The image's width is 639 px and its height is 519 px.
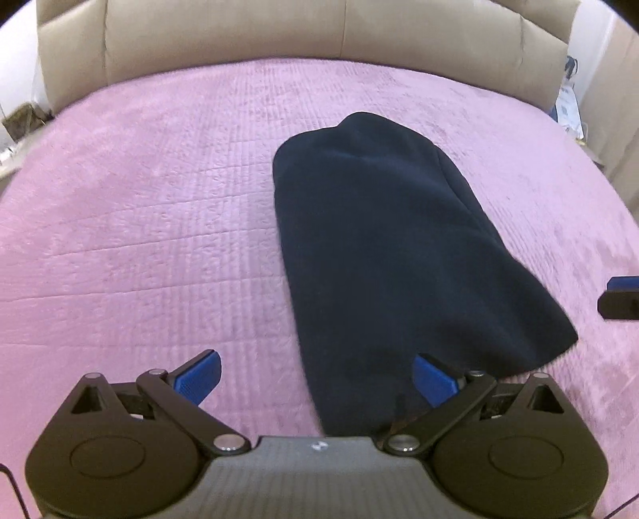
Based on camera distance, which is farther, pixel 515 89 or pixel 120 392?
pixel 515 89

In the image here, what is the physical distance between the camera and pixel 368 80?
0.61 metres

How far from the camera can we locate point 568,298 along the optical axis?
12.75 inches

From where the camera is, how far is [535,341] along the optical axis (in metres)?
0.21

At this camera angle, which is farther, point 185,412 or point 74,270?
point 74,270

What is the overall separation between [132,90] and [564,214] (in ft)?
3.47

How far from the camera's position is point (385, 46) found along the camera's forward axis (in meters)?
0.64

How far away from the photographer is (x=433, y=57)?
0.66m

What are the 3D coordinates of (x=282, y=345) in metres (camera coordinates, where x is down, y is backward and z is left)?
(0.058, -0.271, 0.035)

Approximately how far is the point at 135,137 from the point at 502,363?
26.01 inches

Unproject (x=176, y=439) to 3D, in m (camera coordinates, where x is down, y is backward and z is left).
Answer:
(0.037, -0.057, 0.034)

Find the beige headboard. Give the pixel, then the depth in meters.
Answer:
(279, 31), 0.573 meters

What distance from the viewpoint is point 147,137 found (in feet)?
1.46

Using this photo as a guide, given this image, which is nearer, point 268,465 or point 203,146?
point 268,465

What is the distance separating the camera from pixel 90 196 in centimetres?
36.5

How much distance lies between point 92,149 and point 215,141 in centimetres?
29.5

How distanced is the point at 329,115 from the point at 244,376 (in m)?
0.48

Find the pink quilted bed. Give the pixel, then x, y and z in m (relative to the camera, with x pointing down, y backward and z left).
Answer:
(139, 208), at (-0.104, -0.354, 0.252)

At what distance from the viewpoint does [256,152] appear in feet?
1.42
